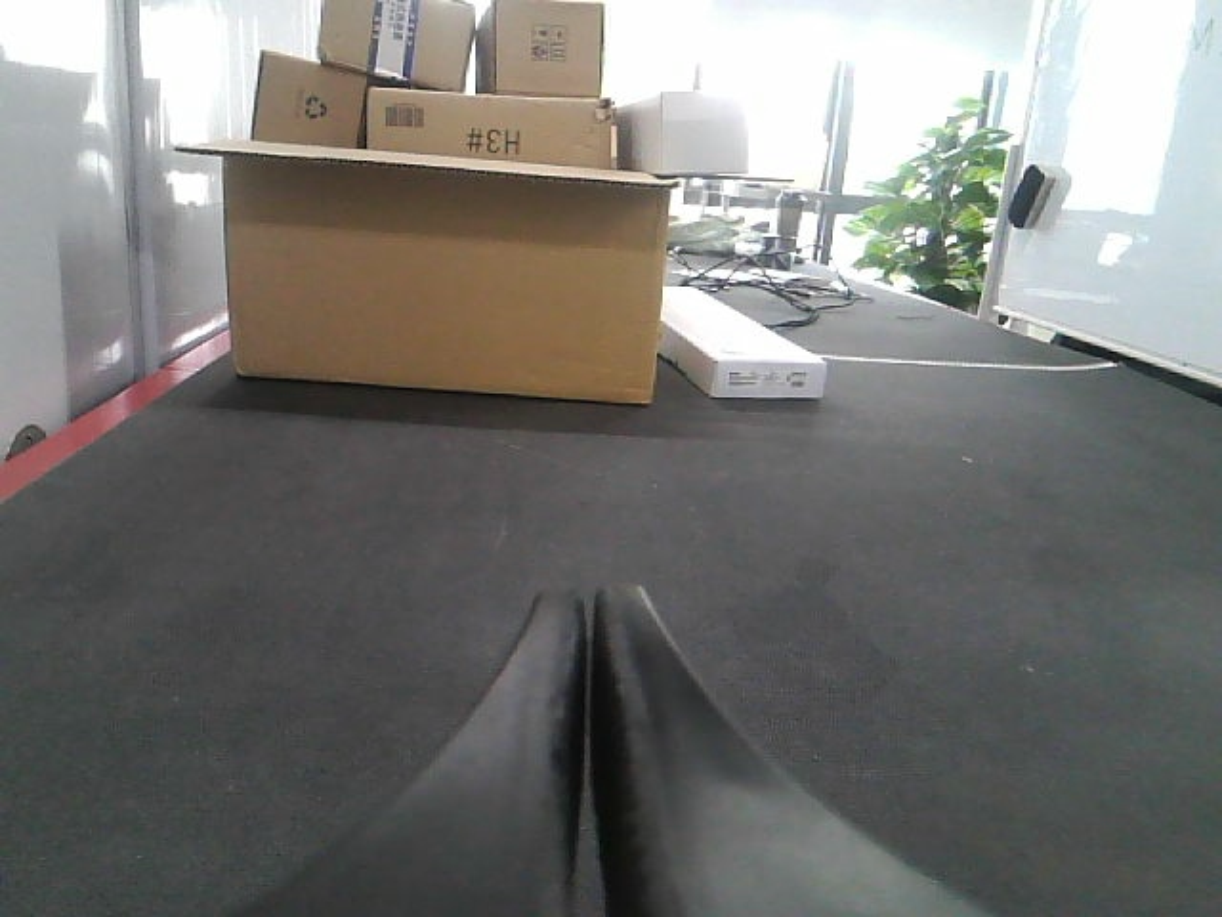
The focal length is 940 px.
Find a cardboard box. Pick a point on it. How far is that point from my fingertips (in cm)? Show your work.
Where the fingertips would meet: pixel (595, 652), depth ≈ 12.0 cm
Cardboard box: pixel (438, 279), depth ≈ 95.6 cm
Forward = object depth - fingertip depth = 95.6 - 12.0 = 83.6 cm
Right of the fingertips ≈ -15.7 cm
Down from the fingertips ≈ -16.9 cm
Distance = √(forward² + right² + down²) = √(83.6² + (-15.7)² + (-16.9)²) = 86.7 cm
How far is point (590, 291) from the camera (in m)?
0.964
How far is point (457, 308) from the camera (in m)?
0.968
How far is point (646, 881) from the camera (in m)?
0.062
